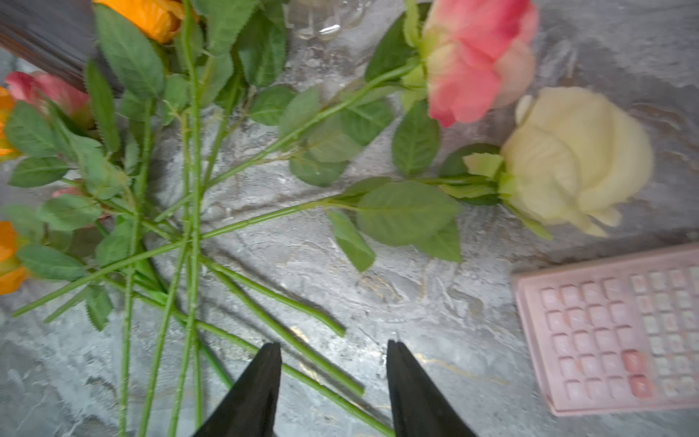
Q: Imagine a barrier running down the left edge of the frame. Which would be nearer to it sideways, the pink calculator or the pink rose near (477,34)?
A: The pink rose
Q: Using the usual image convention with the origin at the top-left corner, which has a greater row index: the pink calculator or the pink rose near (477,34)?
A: The pink calculator
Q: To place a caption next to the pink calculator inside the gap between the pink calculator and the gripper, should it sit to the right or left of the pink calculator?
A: Left
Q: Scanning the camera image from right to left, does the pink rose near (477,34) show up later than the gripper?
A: No
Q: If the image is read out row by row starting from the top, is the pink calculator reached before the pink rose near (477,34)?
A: No
